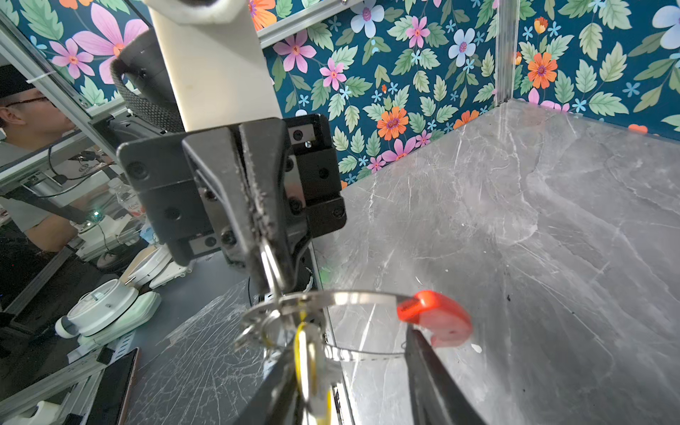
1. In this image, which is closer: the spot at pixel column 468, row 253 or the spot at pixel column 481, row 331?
The spot at pixel column 481, row 331.
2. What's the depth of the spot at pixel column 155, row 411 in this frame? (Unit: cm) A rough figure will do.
About 41 centimeters.
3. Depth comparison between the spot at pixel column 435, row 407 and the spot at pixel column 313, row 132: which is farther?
The spot at pixel column 313, row 132.
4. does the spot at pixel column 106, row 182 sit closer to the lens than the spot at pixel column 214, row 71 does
No.
